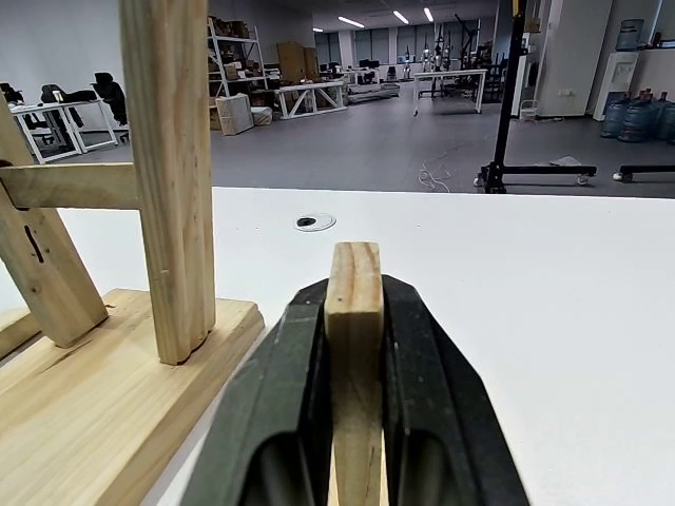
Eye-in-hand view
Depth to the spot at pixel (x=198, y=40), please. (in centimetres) 14 centimetres
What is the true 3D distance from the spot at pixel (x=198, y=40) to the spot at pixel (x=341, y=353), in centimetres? 15 centimetres
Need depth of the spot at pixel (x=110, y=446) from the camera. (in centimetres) 16 centimetres
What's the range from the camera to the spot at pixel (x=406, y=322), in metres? 0.07 metres
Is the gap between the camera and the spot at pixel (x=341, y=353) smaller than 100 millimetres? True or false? true
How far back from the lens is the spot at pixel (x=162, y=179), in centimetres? 15 centimetres
